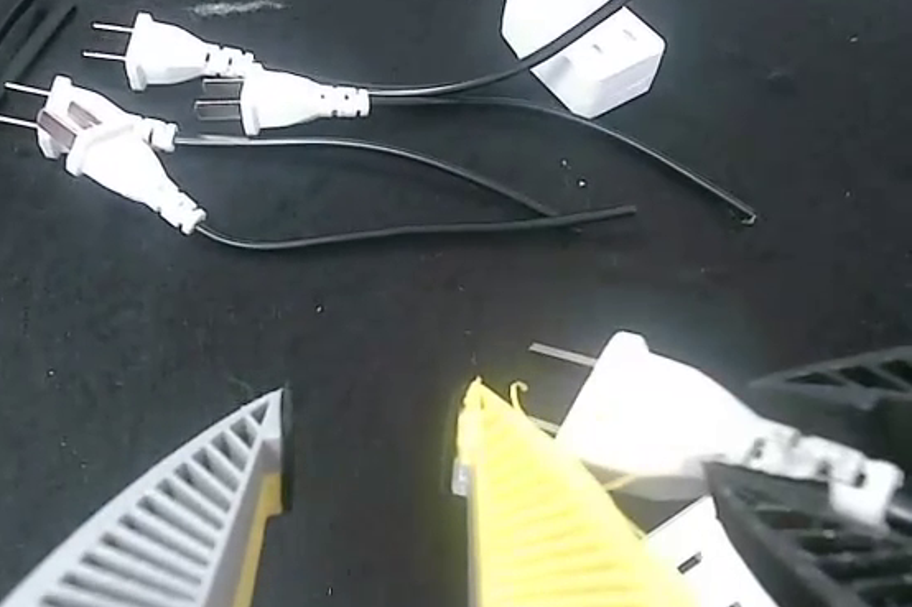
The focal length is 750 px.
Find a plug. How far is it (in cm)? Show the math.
Position in the image: (270, 97)
Opposite edges: (197, 112), (338, 87)
Size in the image = sqrt((338 - 197)^2 + (112 - 87)^2) = 143 px
Actual size: about 4.7 cm
Depth = focal length * actual size / size in the image = 750 * 4.7 / 143 = 24.7 cm
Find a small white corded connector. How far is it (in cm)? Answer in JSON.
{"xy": [109, 150], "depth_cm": 22.3}
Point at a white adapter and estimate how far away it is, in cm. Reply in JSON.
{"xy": [609, 64], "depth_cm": 23.3}
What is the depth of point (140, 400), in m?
0.201
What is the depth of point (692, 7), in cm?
27.8
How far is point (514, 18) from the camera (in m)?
0.251
